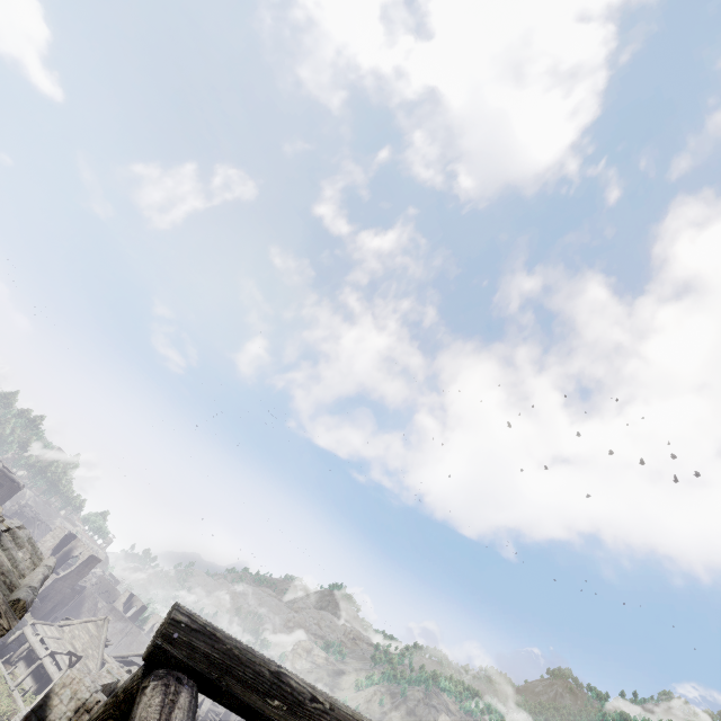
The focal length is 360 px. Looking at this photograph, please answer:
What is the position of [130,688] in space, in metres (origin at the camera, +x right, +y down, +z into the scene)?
(-1.89, 2.70, 2.96)

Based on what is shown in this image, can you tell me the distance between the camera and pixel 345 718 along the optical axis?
340 centimetres

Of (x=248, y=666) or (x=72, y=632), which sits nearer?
(x=248, y=666)

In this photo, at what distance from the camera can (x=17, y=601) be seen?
337 inches

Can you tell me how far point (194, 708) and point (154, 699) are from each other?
35cm

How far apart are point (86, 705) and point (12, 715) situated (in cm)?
2398

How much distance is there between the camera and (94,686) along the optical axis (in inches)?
555

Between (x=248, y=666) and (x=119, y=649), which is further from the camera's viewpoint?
(x=119, y=649)

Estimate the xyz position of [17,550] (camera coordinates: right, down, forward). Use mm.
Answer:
(-12355, 6837, 12984)

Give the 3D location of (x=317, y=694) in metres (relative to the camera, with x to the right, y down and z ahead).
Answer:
(-0.41, 3.15, 3.40)

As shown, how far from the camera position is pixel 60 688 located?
1347 cm

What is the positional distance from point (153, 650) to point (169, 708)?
0.47 meters

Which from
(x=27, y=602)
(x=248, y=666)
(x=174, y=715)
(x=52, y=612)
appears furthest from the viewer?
(x=52, y=612)

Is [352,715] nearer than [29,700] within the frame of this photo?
Yes

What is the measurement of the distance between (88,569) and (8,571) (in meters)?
57.9

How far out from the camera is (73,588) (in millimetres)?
54062

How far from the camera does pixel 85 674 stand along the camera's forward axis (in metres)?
14.4

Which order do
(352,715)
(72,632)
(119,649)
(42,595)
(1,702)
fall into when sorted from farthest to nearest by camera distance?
(119,649)
(42,595)
(72,632)
(1,702)
(352,715)

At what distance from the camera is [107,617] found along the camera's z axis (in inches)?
1372

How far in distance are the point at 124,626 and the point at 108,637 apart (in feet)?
9.49

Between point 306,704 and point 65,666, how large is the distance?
4308 cm

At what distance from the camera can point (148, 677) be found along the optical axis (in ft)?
9.37

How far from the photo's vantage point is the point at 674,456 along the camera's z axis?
56.9m
